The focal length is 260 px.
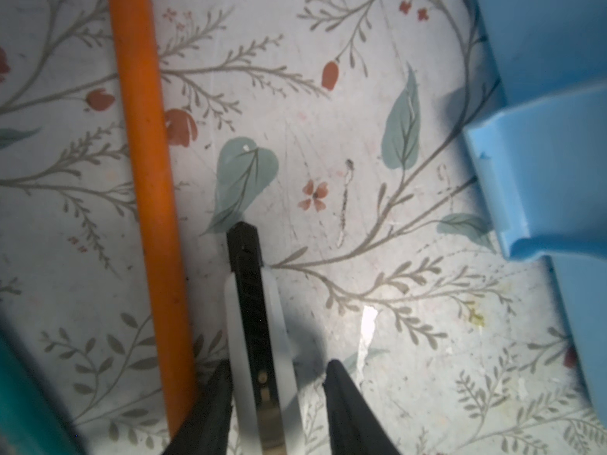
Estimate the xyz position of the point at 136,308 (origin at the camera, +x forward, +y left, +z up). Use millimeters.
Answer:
(85, 58, -26)

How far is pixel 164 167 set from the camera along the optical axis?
7.4 centimetres

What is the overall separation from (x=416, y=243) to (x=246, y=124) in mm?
74

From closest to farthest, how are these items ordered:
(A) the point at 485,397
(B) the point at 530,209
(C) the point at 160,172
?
(C) the point at 160,172 → (B) the point at 530,209 → (A) the point at 485,397

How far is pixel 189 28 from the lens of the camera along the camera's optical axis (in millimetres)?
78

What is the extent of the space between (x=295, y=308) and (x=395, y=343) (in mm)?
44

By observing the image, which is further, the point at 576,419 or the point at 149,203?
the point at 576,419

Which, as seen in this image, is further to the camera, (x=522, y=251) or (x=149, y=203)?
(x=522, y=251)

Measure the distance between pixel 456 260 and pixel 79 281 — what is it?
0.14 metres

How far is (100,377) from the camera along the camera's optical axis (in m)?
0.09

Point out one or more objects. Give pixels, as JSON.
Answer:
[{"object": "small white-and-black knife", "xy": [252, 300]}]

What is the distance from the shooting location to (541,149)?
0.08 meters

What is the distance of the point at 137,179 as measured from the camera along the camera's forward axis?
0.07 m

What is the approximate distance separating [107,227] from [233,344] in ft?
0.18

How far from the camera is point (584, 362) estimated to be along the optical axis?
0.389 feet

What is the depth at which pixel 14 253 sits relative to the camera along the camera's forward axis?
2.96 inches

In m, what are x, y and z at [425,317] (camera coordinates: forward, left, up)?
(0.109, -0.048, -0.034)

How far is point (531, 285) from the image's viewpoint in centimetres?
11.7
